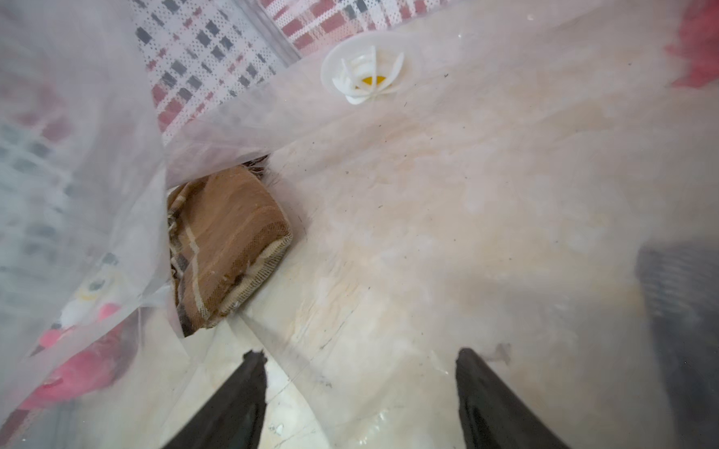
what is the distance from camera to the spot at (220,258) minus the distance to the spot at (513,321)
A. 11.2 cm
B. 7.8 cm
A

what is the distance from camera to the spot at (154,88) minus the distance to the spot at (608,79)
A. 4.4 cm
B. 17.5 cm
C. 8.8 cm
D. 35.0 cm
D

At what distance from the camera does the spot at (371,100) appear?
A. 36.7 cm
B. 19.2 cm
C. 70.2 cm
A

